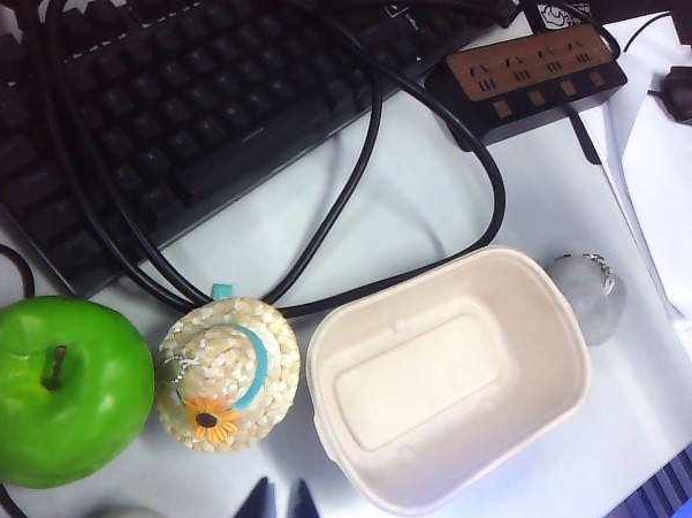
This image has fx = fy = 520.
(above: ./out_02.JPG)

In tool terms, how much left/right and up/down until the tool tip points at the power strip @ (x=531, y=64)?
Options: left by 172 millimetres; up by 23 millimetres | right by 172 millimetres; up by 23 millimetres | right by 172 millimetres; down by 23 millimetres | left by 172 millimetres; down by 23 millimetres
right by 172 millimetres; up by 23 millimetres
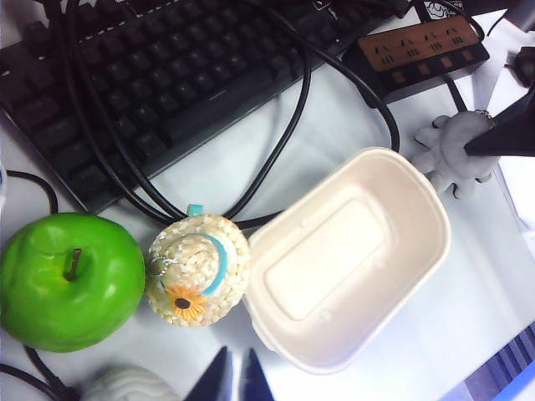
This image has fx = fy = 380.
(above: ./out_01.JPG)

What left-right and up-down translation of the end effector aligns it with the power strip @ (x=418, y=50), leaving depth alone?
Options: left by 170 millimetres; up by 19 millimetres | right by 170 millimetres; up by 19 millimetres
right by 170 millimetres; up by 19 millimetres
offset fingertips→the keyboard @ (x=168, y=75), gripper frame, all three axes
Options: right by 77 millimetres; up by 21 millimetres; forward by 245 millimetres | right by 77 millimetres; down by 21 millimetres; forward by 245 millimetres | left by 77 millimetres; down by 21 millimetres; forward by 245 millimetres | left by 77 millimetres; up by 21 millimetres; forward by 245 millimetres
left by 77 millimetres; up by 21 millimetres; forward by 245 millimetres
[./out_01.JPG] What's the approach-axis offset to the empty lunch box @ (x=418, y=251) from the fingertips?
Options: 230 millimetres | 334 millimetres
230 millimetres
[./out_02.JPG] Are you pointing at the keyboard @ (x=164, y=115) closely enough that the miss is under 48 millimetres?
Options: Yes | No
No
